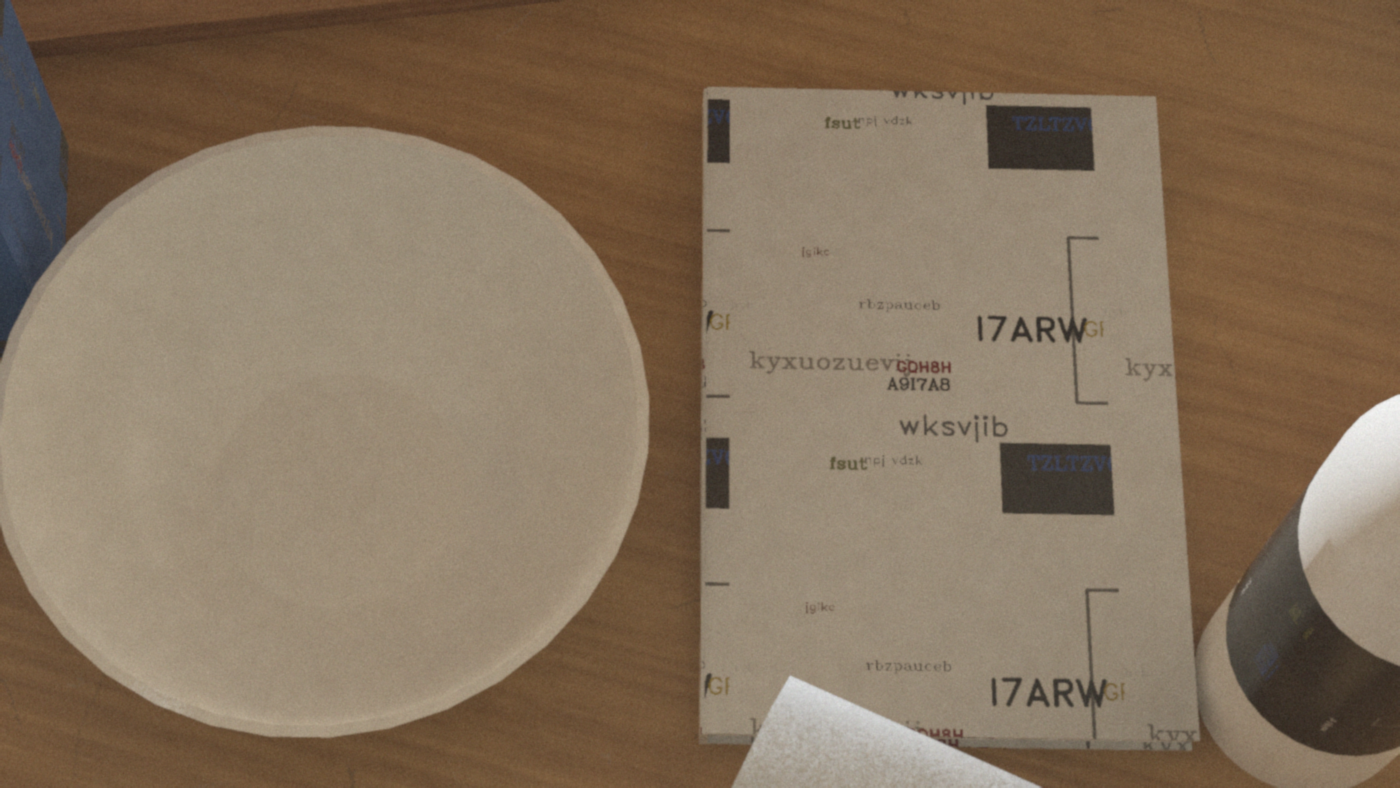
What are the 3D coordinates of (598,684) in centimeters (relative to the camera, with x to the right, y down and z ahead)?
(-2.7, 7.8, 70.1)

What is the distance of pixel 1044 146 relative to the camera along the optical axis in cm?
75.5

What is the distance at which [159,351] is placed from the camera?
2.340ft

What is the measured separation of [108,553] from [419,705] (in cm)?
10.0

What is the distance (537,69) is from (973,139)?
0.425ft

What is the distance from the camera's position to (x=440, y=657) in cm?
68.3

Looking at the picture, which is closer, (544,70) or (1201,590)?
(1201,590)

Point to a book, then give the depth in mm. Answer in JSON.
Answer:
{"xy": [941, 418], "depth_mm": 722}

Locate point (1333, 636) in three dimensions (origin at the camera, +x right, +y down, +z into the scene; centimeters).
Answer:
(14.5, 5.5, 59.9)

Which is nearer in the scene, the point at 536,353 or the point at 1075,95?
the point at 536,353

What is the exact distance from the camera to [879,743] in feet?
1.623

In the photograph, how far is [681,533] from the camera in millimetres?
718

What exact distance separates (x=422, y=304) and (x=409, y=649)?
99 millimetres

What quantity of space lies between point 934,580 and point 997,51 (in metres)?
0.171

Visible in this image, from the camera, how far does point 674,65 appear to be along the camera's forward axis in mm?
774

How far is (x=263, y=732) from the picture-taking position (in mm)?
635

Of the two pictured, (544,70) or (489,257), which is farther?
(544,70)

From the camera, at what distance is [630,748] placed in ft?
2.280
